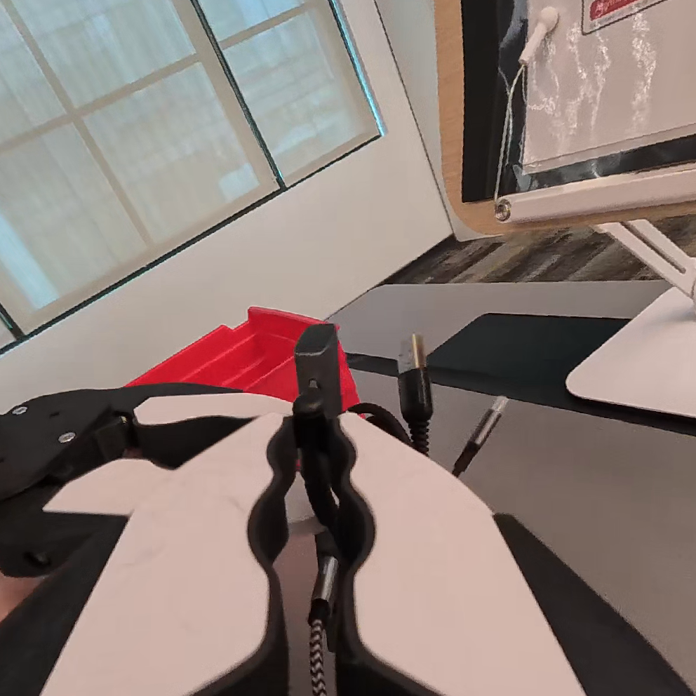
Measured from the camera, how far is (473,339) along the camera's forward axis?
0.551 metres

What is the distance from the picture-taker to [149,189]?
2.897 metres

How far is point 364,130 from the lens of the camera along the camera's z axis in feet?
11.527

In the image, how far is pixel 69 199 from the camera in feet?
8.912

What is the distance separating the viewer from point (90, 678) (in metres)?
0.061

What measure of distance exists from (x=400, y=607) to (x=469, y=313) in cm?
55.9

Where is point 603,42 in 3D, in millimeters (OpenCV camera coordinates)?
(120, -138, 307)

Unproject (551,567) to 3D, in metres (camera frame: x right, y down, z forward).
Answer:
(0.031, 0.034, 0.082)

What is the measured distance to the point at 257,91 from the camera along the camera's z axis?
317.2 cm

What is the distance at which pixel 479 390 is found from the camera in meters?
0.464

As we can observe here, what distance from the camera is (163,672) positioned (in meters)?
0.062

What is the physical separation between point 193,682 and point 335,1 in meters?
3.725

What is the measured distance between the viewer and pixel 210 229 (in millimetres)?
3052

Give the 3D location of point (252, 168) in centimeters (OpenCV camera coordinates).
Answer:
(-50.8, -88.3, 317.1)
